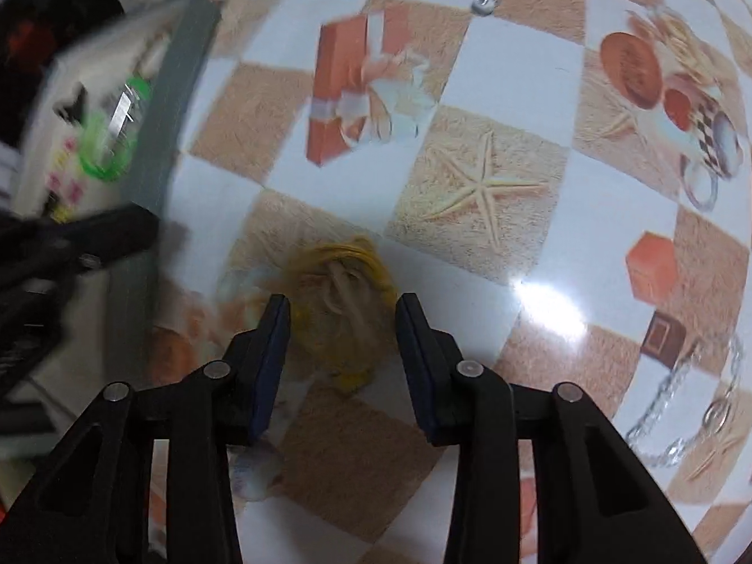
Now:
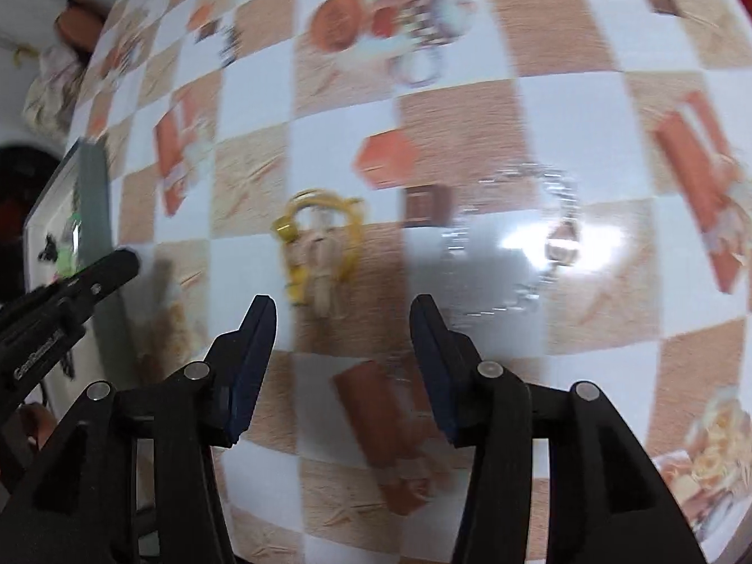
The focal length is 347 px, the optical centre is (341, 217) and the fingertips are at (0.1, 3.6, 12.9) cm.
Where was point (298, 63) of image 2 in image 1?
[587, 81]
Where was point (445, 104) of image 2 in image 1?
[708, 241]
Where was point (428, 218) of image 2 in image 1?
[658, 352]
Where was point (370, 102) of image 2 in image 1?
[659, 193]
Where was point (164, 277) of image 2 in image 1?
[259, 250]
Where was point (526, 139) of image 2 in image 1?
[738, 312]
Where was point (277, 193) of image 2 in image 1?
[527, 234]
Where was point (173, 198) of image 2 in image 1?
[329, 138]
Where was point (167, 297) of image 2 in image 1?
[251, 279]
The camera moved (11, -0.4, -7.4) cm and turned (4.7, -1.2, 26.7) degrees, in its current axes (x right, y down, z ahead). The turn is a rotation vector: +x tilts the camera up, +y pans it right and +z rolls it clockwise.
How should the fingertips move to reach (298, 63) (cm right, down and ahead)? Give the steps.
Match in image 1: (587, 81)
Lens distortion: too large to triangulate
Estimated depth ≈ 20.7 cm
Right of the camera ≈ -2.8 cm
Down from the camera ≈ -10.0 cm
Offset = (right, down, depth) - fingertips = (-2.8, -10.0, 20.7) - (0.1, 3.6, 12.9) = (-2.9, -13.6, 7.8) cm
Is that point where the fingertips would close? no
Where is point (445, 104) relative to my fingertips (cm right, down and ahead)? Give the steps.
Match in image 1: (708, 241)
Lens distortion: too large to triangulate
Estimated depth ≈ 16.3 cm
Right of the camera ≈ 5.3 cm
Down from the camera ≈ -5.7 cm
Offset = (right, down, depth) - fingertips = (5.3, -5.7, 16.3) - (0.1, 3.6, 12.9) = (5.2, -9.3, 3.4) cm
Is that point where the fingertips would close? no
